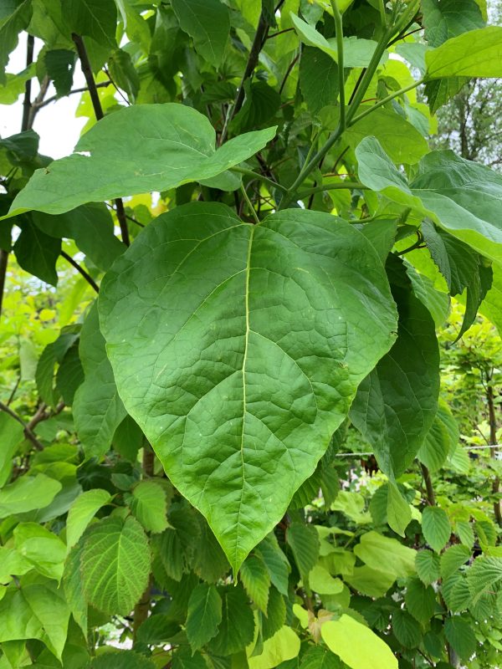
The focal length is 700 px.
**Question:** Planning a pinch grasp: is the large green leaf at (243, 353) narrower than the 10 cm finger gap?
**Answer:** No.

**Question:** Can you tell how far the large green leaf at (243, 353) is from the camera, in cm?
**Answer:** 50.1 cm.

